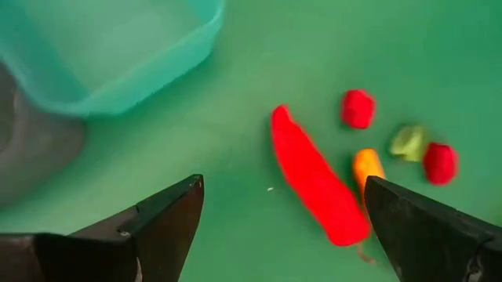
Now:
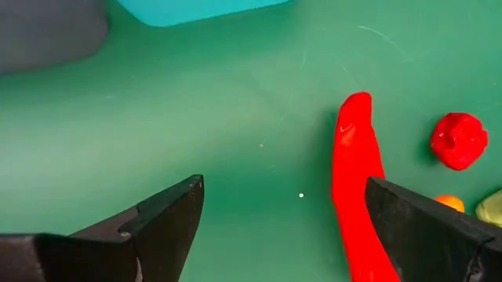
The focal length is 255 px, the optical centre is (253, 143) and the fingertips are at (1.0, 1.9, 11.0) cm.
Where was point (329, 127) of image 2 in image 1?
[267, 134]
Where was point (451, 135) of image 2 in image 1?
[351, 107]
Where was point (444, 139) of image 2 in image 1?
[348, 111]
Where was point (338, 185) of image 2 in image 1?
[288, 173]
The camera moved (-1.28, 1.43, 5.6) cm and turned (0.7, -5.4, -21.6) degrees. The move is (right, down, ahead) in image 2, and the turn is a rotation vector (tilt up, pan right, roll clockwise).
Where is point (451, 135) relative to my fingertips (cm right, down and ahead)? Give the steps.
In image 1: (351, 107)
Lens distortion: small
With the camera's turn undone = (351, 107) rotated by (-0.7, 5.4, 21.6) degrees = (385, 153)
Disparity in x = 385 − 451 = -66 px
Pixels from centre = 385 − 253 = 132 px
Depth = (focal length × move right − pixels from centre × move ahead) ÷ disparity = (255 × (-1.28) − 132 × 5.6) ÷ (-66) = (-326.4 − 739.2) ÷ (-66) = -1065.6 ÷ (-66) = 16.1 cm
Right of the camera ≈ 12.7 cm
Down from the camera ≈ -0.6 cm
Offset = (right, down, depth) − fingertips = (12.7, -0.6, 16.1) − (1.0, 1.9, 11.0) = (11.7, -2.5, 5.1) cm
Between the fingers? no
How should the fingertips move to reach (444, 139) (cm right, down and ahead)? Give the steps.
In image 1: (348, 111)
Lens distortion: small
With the camera's turn undone = (348, 111) rotated by (-0.7, 5.4, 21.6) degrees = (381, 156)
Disparity in x = 381 − 444 = -63 px
Pixels from centre = 381 − 253 = 128 px
Depth = (focal length × move right − pixels from centre × move ahead) ÷ disparity = (255 × (-1.28) − 128 × 5.6) ÷ (-63) = (-326.4 − 716.8) ÷ (-63) = -1043.2 ÷ (-63) = 16.6 cm
Right of the camera = (x − centre x) × depth ÷ focal length = (444 − 253) × 16.6 ÷ 255 = 12.4 cm
Down from the camera = (y − centre y) × depth ÷ focal length = (139 − 143) × 16.6 ÷ 255 = -0.3 cm
Offset = (right, down, depth) − fingertips = (12.4, -0.3, 16.6) − (1.0, 1.9, 11.0) = (11.4, -2.2, 5.6) cm
Between the fingers? no
